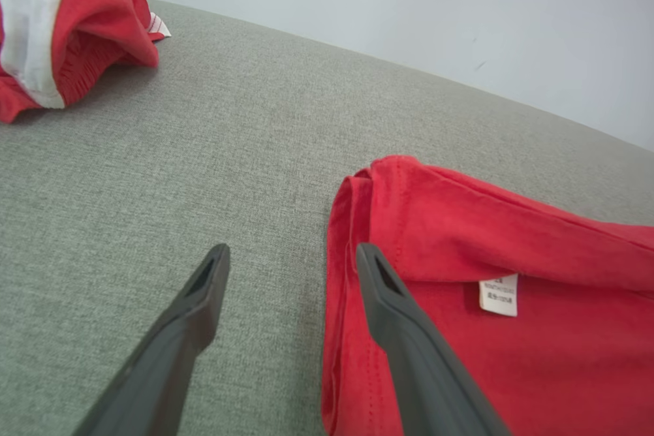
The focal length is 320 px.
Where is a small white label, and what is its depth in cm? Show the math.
Position in the image: (498, 295)
Endpoints: (497, 313), (498, 278)
Span in pixels = sqrt((498 - 497)^2 + (313 - 278)^2) = 35 px
True span: about 1.5 cm
Depth = focal length * true span / span in pixels = 320 * 1.5 / 35 = 13.7 cm
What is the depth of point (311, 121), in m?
0.21
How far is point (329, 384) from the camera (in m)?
0.12
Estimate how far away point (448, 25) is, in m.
0.50
